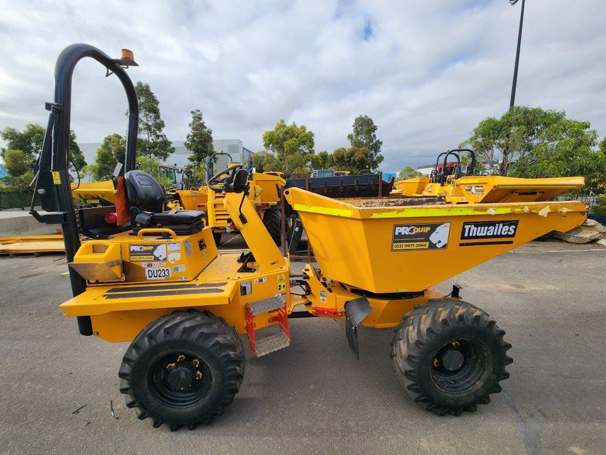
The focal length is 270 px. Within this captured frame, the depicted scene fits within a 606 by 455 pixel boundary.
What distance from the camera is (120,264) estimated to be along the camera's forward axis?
2.22m

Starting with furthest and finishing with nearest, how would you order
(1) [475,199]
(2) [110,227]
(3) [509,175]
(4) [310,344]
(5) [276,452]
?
(3) [509,175]
(1) [475,199]
(4) [310,344]
(2) [110,227]
(5) [276,452]

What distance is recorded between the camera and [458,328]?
6.93 ft

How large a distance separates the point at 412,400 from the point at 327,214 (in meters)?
1.72

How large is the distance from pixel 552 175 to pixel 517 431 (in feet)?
32.4

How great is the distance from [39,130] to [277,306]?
34594 millimetres

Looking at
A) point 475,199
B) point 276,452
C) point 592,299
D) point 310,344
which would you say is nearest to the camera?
point 276,452

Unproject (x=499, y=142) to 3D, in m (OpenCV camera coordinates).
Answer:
(7.25, -3.15, 10.12)

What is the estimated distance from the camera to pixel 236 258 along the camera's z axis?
3.23 meters

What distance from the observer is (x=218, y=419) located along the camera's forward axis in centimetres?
222

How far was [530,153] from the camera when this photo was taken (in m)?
9.45

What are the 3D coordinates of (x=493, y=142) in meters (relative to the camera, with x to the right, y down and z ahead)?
(7.15, -3.20, 10.27)

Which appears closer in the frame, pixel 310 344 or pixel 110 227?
pixel 110 227

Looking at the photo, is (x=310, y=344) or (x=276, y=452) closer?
(x=276, y=452)

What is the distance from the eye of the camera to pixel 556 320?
3705 mm

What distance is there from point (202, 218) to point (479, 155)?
11394 millimetres

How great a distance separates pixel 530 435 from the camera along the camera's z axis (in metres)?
2.00

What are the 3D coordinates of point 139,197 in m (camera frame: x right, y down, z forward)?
(-1.47, -0.27, 2.47)

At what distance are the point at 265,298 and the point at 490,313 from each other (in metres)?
3.37

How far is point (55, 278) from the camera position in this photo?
5688mm

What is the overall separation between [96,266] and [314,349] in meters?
2.27

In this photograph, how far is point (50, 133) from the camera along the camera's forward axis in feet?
6.88
